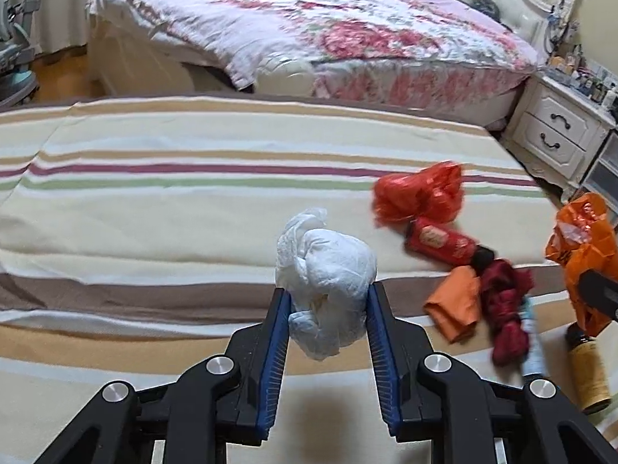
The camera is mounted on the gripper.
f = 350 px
Query: To grab the brown bottle at <587, 373> from the side while staying clear of the white tissue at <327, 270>, approach from its left or right side, camera's view?
Result: right
Query: Looking from the camera, on which side of the brown bottle at <587, 373> would you fail to find the white tissue, left or right?
Result: right
Query: If something struck the red bag at <432, 195> on its left as seen in the photo, would the red bag at <432, 195> move toward the edge or the middle of the frame?
Result: the edge
Query: Suppose the image is a map with north at the bottom. Is the brown bottle at <587, 373> north of the white tissue?
Result: yes
